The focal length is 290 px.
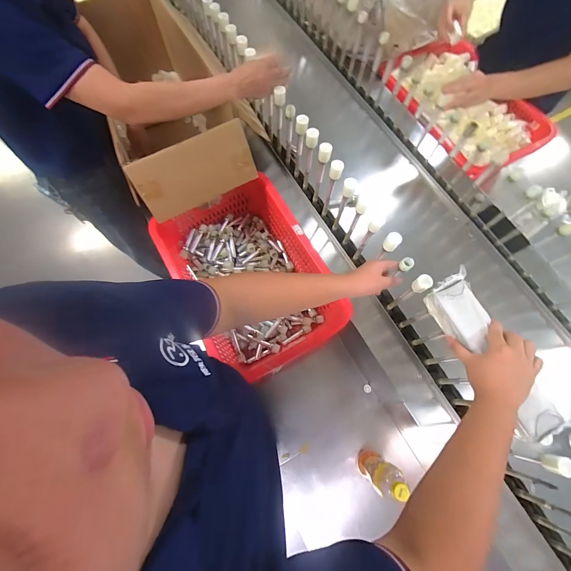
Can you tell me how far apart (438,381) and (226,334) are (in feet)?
1.753

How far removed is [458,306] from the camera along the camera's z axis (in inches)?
19.39

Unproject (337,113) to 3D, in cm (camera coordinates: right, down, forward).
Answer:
(16.8, -55.6, 95.0)

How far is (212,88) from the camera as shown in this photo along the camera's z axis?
2.054 feet

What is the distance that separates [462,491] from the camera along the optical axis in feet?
1.168

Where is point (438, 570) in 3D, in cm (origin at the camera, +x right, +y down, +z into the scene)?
(15.7, 29.3, 30.2)

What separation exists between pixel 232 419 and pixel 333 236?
568 mm

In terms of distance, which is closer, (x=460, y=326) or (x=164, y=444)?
(x=164, y=444)

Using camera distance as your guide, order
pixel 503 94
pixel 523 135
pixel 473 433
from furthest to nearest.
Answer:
pixel 523 135, pixel 503 94, pixel 473 433

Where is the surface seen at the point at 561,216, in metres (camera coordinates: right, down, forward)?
(0.718, -0.180, 0.765)

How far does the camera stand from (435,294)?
505 mm

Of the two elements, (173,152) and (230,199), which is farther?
(230,199)

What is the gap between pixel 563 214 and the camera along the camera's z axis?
2.499ft

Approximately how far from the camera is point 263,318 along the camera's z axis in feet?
1.693

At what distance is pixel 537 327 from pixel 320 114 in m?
0.874

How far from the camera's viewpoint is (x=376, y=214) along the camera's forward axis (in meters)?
0.860

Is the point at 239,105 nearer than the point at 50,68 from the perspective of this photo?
No

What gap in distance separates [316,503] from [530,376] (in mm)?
576

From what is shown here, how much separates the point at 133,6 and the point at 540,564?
1675 mm

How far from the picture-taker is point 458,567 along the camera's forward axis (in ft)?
0.985

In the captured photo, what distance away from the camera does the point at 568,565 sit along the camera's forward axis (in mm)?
553

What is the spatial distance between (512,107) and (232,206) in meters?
0.938

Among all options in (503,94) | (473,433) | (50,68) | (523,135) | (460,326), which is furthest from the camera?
(523,135)
